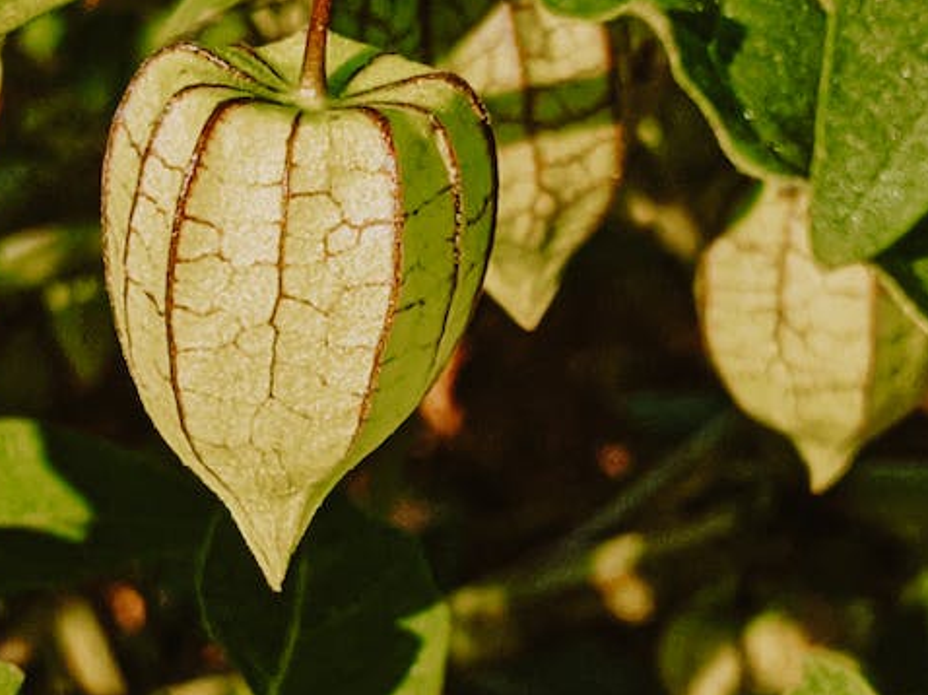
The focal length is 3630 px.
Q1. What is the true 3D distance from the spot at (911, 175) to the unripe green husk at pixel (288, 263) in millimetres?
A1. Approximately 55 millimeters.

Q2. What is the true 3D distance from the spot at (719, 43) to the spot at (364, 226) in millimetres?
A2. Approximately 29 millimeters.

Q3. Farther one, the spot at (911, 175) or the unripe green husk at pixel (288, 263)?
A3. The unripe green husk at pixel (288, 263).

Q4. How much distance separates the camera from the spot at (719, 43) in millimetres?
A4. Approximately 228 millimeters.

Q5. Guess how far the spot at (364, 226) is from the lens. Give it in millimetres.
A5. Approximately 243 millimeters.

Q6. If I'm looking through this camera, how far away is the spot at (132, 251) in millimetres?
A6. Approximately 251 millimeters.

